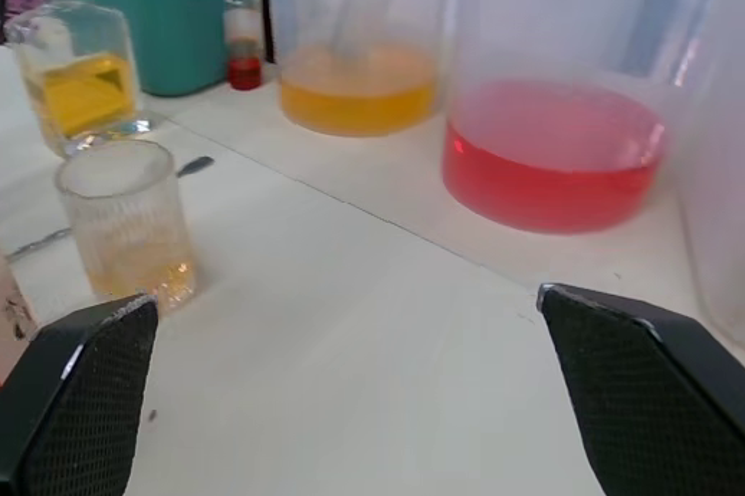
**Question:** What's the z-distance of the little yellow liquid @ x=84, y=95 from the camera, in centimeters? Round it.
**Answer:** 51

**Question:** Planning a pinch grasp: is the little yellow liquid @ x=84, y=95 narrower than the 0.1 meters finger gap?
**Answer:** yes

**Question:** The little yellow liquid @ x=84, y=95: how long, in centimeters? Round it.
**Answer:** 9

